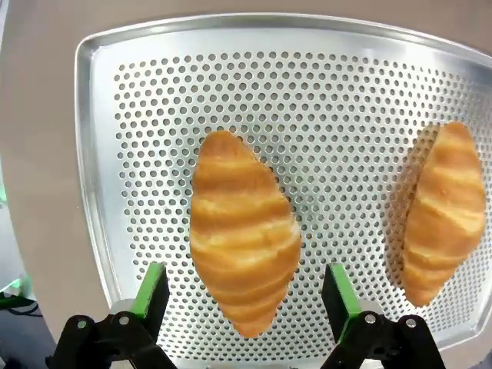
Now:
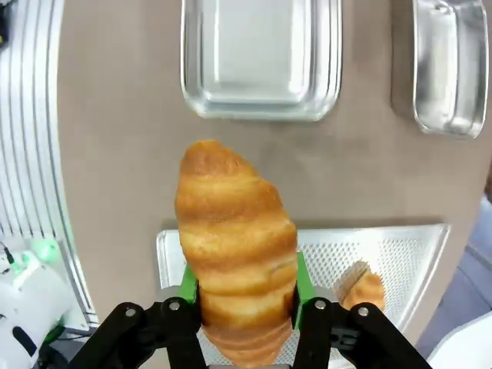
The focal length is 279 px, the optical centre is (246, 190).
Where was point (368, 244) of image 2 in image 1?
[430, 74]
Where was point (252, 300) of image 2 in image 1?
moved
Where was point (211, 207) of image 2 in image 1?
moved
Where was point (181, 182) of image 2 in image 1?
moved
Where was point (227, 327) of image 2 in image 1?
moved
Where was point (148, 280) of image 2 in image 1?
[67, 146]
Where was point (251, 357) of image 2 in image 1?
moved
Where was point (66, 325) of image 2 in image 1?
[29, 297]
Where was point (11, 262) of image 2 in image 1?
out of view
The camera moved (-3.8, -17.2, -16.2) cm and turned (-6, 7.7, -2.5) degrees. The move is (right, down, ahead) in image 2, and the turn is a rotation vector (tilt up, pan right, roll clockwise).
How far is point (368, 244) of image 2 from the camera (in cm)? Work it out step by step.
Same point in image 1: (430, 74)
Lens distortion: too large to triangulate
Depth by eye ≈ 33.7 cm
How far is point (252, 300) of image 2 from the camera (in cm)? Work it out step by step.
Same point in image 1: it moved, so can't triangulate
Depth by eye ≈ 10.5 cm
